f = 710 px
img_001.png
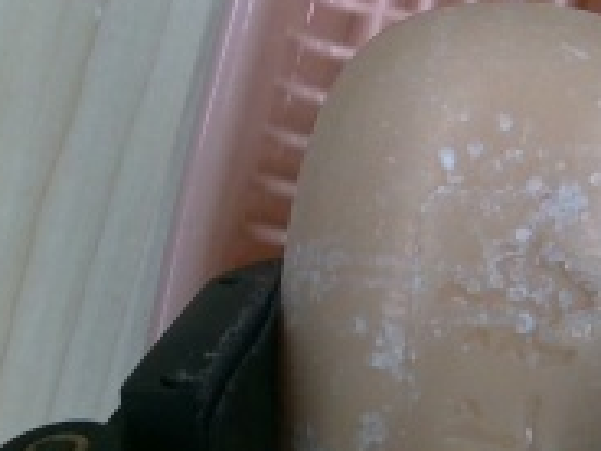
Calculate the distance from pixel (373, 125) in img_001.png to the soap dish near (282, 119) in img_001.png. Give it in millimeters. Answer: 67 mm.
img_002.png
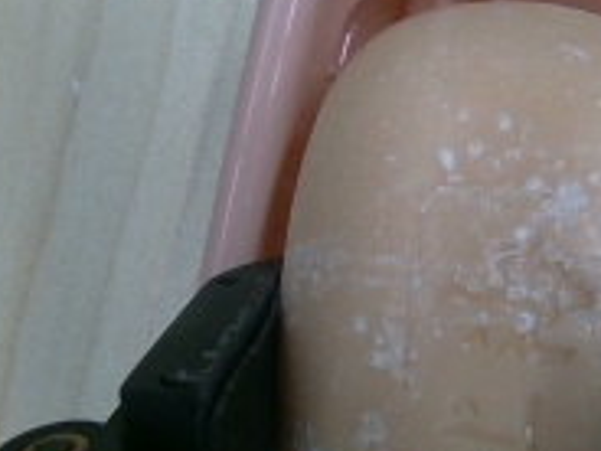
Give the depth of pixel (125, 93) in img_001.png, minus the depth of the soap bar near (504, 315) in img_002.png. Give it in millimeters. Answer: 100 mm.
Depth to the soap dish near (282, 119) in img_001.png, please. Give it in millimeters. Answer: 143 mm.
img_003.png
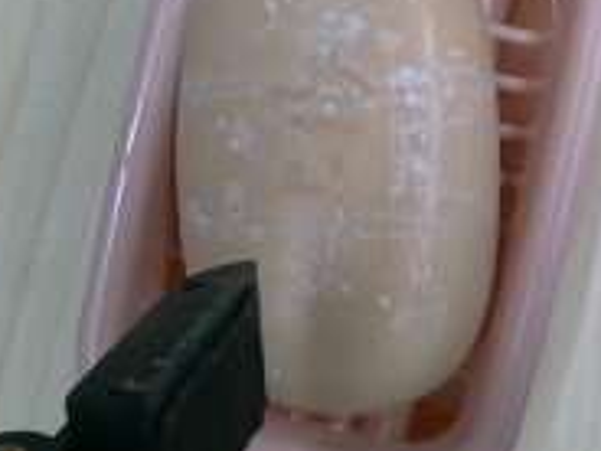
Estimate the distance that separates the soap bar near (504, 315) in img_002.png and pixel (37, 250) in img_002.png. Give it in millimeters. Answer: 103 mm.
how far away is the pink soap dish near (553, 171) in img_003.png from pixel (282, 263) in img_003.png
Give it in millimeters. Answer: 51 mm.
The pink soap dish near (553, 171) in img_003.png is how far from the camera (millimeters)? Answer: 123 mm.
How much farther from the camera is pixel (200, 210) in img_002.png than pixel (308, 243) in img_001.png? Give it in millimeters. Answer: 58 mm.
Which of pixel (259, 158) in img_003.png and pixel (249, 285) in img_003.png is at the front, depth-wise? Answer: Pixel (249, 285) in img_003.png.
